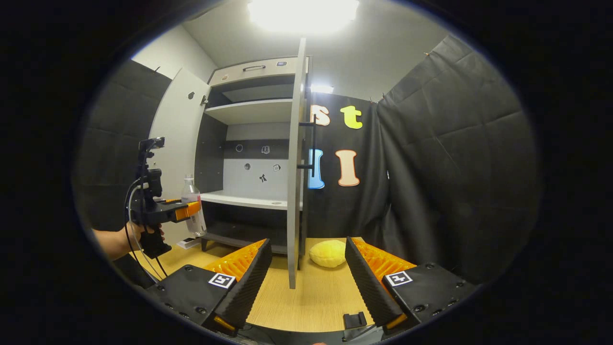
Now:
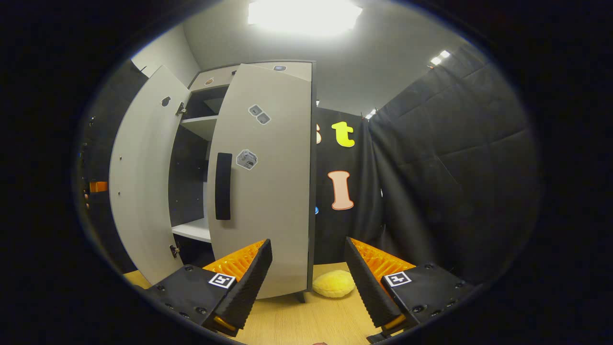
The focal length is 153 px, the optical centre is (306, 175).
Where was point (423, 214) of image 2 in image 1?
[423, 193]
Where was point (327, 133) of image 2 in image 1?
[335, 116]
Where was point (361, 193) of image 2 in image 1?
[367, 171]
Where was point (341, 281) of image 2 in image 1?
[334, 248]
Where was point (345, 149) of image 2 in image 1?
[353, 131]
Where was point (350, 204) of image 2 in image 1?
[356, 181]
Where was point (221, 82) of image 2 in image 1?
[234, 77]
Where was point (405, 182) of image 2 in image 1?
[408, 161]
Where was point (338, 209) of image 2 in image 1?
[344, 185]
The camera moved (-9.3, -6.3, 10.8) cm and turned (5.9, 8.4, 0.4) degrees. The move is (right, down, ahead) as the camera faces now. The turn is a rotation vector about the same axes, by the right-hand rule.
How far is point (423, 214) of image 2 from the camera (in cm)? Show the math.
Match in image 1: (423, 193)
Lens distortion: too large to triangulate
Depth ≈ 64.7 cm
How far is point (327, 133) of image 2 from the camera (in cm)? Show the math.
Match in image 1: (335, 116)
Lens distortion: too large to triangulate
Depth ≈ 110.0 cm
